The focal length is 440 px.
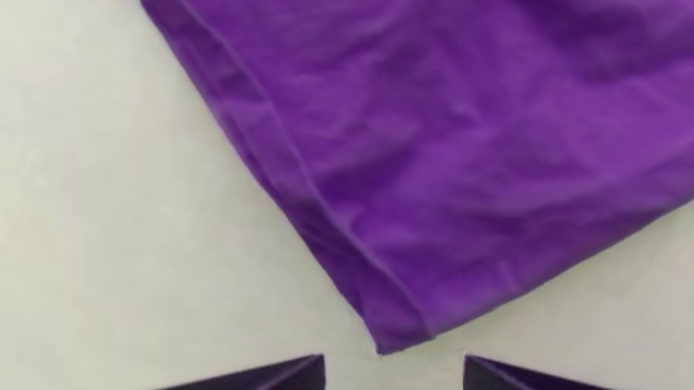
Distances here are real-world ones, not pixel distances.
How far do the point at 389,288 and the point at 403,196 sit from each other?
0.034 metres

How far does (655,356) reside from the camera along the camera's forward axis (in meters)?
0.171

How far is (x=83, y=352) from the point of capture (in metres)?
0.193

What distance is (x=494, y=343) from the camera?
17.4 cm

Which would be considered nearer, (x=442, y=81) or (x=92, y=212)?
(x=442, y=81)

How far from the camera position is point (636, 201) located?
0.451 feet

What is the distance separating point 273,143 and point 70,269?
4.87 inches

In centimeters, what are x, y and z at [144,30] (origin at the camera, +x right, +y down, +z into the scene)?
(-7.9, -6.5, 14.8)

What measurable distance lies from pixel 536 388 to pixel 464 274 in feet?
0.301

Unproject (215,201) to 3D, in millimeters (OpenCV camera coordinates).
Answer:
(-51, 2, 165)

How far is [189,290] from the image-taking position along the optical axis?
0.580 ft

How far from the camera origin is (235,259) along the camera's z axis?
17.1 centimetres

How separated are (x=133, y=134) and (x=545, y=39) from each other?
6.17 inches

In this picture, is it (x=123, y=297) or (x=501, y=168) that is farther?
(x=123, y=297)

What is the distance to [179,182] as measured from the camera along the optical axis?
164 millimetres

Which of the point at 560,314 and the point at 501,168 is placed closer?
the point at 501,168

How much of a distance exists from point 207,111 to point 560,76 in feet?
0.414

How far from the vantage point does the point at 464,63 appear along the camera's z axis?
0.136 metres

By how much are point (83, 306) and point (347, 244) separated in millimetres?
141

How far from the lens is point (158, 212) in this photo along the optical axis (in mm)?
168

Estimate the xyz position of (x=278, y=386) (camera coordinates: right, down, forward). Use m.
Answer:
(-0.013, 0.034, 0.073)
